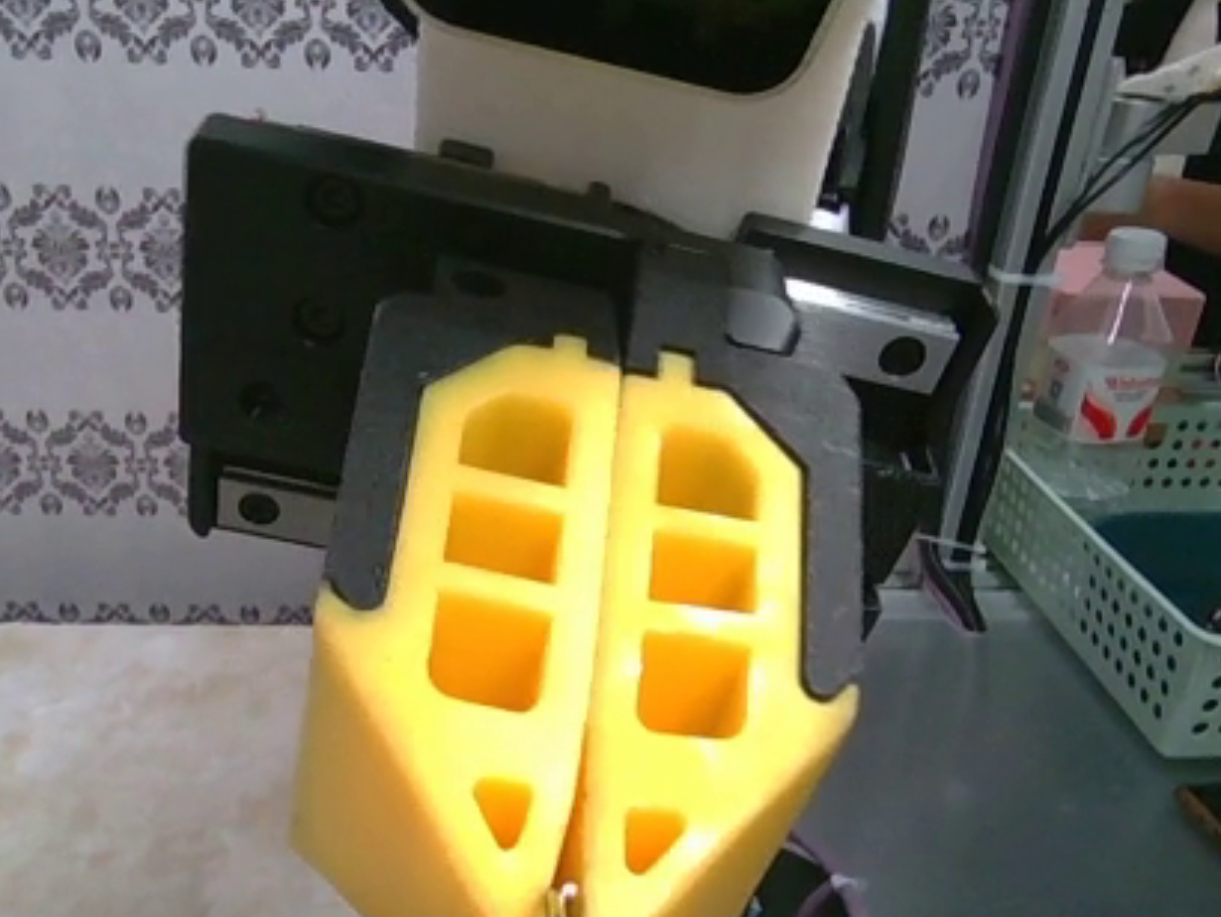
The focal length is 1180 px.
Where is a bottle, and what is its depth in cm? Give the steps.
Position in the image: (1109, 349)
Edges: (1046, 348), (1161, 378)
Apparent size = √((1161 - 1046)² + (378 - 348)²) = 119 px
Physical size ≈ 6.9 cm
Distance = focal length · physical size / apparent size = 1180 · 6.9 / 119 = 68.4 cm
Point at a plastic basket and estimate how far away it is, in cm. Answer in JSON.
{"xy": [1216, 698], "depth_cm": 59.6}
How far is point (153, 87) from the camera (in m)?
0.620
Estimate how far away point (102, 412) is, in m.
0.709
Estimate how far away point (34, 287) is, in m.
0.669
